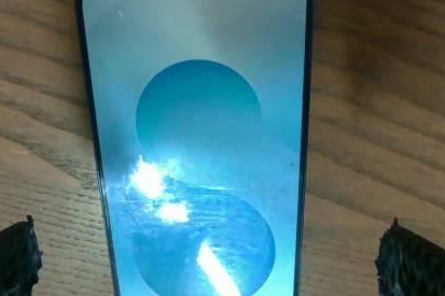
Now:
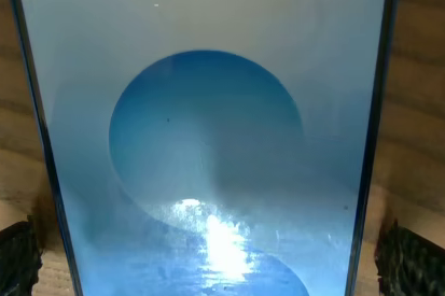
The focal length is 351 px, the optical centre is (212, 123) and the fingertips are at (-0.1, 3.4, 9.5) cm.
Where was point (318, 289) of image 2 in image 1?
[278, 227]
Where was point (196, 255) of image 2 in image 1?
[192, 201]
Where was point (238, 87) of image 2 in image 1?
[218, 84]
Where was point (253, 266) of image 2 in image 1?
[232, 209]
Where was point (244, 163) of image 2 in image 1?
[223, 134]
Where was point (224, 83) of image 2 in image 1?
[209, 81]
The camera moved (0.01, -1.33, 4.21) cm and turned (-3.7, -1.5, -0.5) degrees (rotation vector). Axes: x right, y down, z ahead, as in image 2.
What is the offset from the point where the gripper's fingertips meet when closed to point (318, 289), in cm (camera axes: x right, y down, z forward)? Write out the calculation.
Match in image 1: (278, 227)
Lens distortion: small
With the camera's turn undone = (278, 227) rotated by (3.7, 1.5, 0.5) degrees = (286, 204)
Disparity in y = 204 - 289 = -85 px
Pixels from centre = 204 - 123 = 81 px
Depth = (focal length · move down - pixels from centre · move ahead) / disparity = (351 · (-1.33) - 81 · 4.21) / (-85) = (-466.83 - 341.01) / (-85) = -807.84 / (-85) = 9.5 cm
Right of the camera = (x - centre x) · depth / focal length = (318 - 212) · 9.5 / 351 = 2.9 cm
Down from the camera = (y - centre y) · depth / focal length = (289 - 123) · 9.5 / 351 = 4.5 cm
From the fingertips = (right, down, depth) - fingertips = (2.9, 4.5, 9.5) - (-0.1, 3.4, 9.5) = (3.0, 1.1, 0.0) cm
Between the fingers? maybe
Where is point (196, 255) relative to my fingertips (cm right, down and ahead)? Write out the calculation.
Match in image 1: (192, 201)
Lens distortion: small
With the camera's turn undone = (192, 201) rotated by (3.7, 1.5, 0.5) degrees = (201, 177)
Disparity in y = 177 - 255 = -78 px
Pixels from centre = 177 - 123 = 54 px
Depth = (focal length · move down - pixels from centre · move ahead) / disparity = (351 · (-1.33) - 54 · 4.21) / (-78) = (-466.83 - 227.34) / (-78) = -694.17 / (-78) = 8.9 cm
Right of the camera = (x - centre x) · depth / focal length = (196 - 212) · 8.9 / 351 = -0.4 cm
Down from the camera = (y - centre y) · depth / focal length = (255 - 123) · 8.9 / 351 = 3.3 cm
From the fingertips = (right, down, depth) - fingertips = (-0.4, 3.3, 8.9) - (-0.1, 3.4, 9.5) = (-0.3, -0.1, -0.6) cm
Between the fingers? yes
